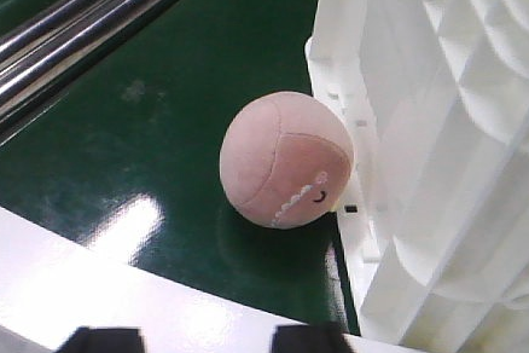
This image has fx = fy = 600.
The dull reddish ball: how wide?
Options: 134 millimetres | 76 millimetres
Answer:
76 millimetres
distance camera the dull reddish ball
Options: 328 millimetres | 162 millimetres | 1353 millimetres | 667 millimetres
Answer:
328 millimetres
